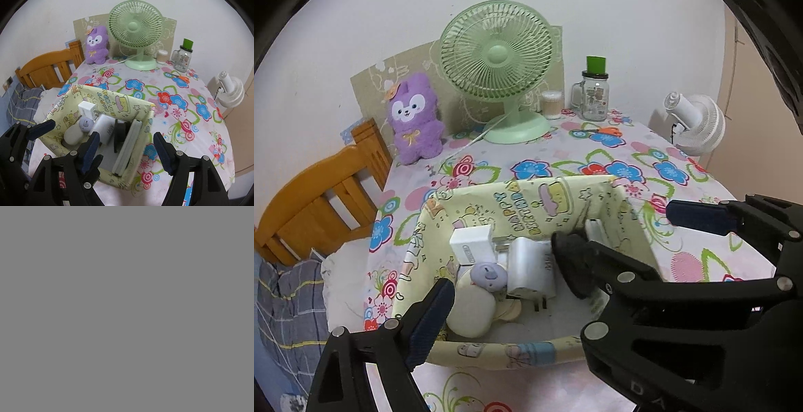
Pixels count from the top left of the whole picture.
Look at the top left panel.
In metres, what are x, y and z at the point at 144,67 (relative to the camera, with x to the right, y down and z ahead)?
(0.083, -0.191, 0.424)

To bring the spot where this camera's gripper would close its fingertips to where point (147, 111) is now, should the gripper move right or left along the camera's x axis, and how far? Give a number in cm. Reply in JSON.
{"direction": "right", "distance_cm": 4.1}

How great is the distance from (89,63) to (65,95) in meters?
0.370

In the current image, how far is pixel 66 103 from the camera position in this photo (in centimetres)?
19.6

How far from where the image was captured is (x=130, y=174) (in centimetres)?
10.5

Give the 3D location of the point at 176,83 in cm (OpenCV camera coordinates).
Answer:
(21.6, -10.8, 37.3)

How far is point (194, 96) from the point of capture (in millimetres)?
325

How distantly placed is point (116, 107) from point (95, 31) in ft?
1.535

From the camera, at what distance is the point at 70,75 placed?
0.616 metres

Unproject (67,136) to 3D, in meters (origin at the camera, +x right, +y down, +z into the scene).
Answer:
(-0.139, 0.066, 0.193)

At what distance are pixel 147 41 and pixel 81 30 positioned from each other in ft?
1.351

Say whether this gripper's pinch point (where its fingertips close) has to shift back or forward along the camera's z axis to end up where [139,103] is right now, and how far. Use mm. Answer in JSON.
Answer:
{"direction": "forward", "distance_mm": 56}

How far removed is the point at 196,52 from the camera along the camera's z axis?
440mm

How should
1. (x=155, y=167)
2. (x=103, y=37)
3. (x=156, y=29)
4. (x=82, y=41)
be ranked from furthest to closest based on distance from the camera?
(x=82, y=41) → (x=103, y=37) → (x=156, y=29) → (x=155, y=167)

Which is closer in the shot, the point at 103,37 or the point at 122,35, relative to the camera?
the point at 122,35

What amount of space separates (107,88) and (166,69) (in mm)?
310

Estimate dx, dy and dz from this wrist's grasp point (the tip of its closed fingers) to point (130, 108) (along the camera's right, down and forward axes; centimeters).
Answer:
(0.7, -3.7, 7.3)

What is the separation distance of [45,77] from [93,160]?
0.895 meters

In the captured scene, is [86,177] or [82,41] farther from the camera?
[82,41]

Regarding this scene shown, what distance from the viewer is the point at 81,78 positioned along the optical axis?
1.304ft

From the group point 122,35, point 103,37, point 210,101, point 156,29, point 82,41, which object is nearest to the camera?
point 156,29

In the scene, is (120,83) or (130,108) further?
(120,83)

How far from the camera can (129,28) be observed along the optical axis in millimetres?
253

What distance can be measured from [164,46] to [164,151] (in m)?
0.594

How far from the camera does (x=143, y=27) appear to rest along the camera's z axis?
0.796 ft

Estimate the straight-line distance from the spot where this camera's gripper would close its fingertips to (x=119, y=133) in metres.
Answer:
0.059

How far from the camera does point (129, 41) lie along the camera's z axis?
12.17 inches
